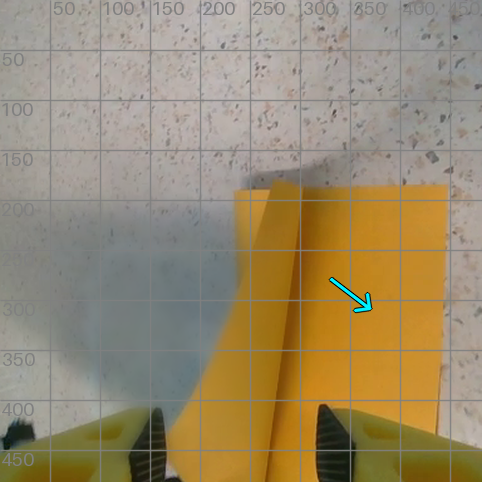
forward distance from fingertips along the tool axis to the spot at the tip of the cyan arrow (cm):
8.9
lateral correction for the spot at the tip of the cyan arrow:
right
